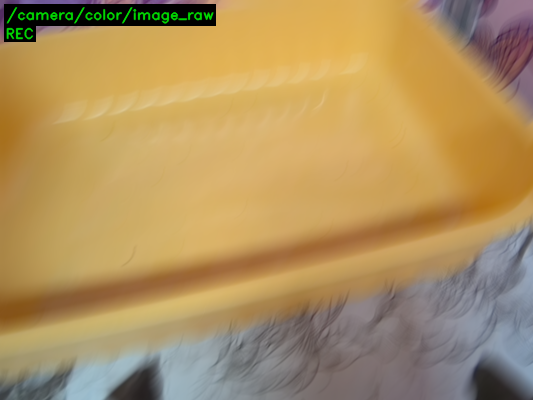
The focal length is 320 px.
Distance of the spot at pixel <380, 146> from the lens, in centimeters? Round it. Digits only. 25
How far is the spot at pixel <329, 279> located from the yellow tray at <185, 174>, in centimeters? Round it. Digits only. 17
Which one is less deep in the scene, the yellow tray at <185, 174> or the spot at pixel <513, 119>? spot at pixel <513, 119>
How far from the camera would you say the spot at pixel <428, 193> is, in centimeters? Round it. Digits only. 22
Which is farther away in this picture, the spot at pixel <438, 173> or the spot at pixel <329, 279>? spot at pixel <438, 173>
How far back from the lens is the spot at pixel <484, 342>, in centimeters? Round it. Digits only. 16
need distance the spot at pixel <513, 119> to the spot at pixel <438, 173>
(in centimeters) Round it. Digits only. 7
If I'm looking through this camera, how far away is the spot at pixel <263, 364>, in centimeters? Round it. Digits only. 17
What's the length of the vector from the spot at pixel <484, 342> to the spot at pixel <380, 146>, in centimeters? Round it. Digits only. 15
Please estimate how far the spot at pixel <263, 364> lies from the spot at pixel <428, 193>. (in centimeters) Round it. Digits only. 15
